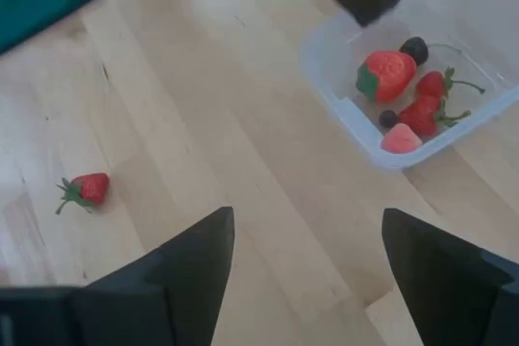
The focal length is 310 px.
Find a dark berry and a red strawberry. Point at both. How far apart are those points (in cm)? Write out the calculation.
Dark berry: at (414, 48), depth ≈ 28.4 cm
Red strawberry: at (86, 190), depth ≈ 30.6 cm
Offset across the image ≈ 34.4 cm
Depth offset = 30.6 - 28.4 = 2.2 cm
Distance = √(offset across the image² + depth offset²) = √(34.4² + 2.2²) = 34.5 cm
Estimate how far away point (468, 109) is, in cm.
27.4
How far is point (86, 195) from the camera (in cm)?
30.6
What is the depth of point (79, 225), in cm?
31.9
